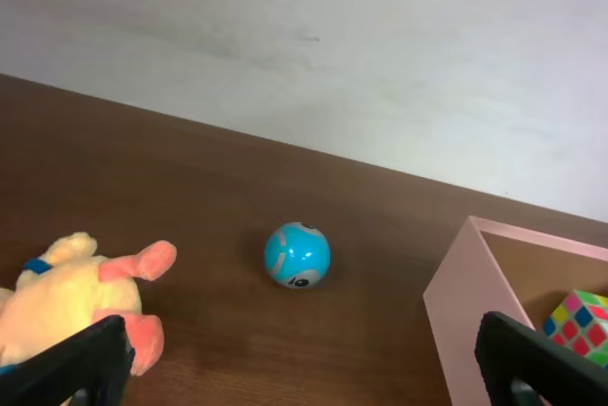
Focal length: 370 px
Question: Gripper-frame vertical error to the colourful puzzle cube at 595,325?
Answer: down 6.2 inches

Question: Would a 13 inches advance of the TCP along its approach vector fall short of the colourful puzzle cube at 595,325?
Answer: nope

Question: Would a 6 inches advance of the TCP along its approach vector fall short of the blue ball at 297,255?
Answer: yep

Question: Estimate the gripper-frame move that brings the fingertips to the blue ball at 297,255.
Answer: left 0.3 inches; down 4.1 inches; forward 7.4 inches

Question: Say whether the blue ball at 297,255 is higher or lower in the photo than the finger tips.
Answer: higher

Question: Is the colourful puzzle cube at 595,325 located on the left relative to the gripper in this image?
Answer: nope

